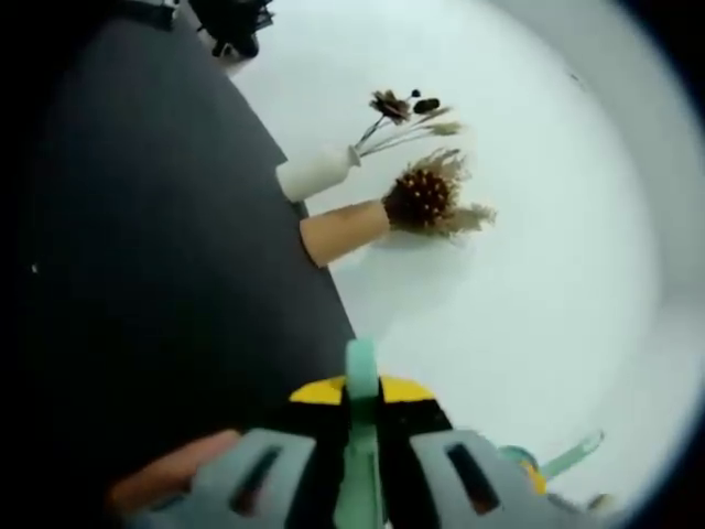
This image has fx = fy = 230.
**What's the range from the camera to point (378, 380)? Measure in millimetres. No need to be exact. Return JSON.**
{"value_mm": 101}

**Depth estimate for point (430, 285), please. Measure in millimetres. No need to be exact. Return JSON.**
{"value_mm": 497}

**Calculate the distance from point (438, 345) to point (495, 364). Measure in millimetres. No need to be exact. Return JSON.**
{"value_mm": 173}

**Which has the lower depth value, point (228, 305) or point (438, 345)? Return JSON.**
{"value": "point (228, 305)"}

**Tell me how far into the scene point (513, 303) sits, measured from the camera. Measure in millimetres. No need to be exact. Return JSON.**
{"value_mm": 483}

**how far away is point (495, 364) from the camera in this shot
Measure in millimetres. No need to be exact. Return JSON.**
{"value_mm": 478}

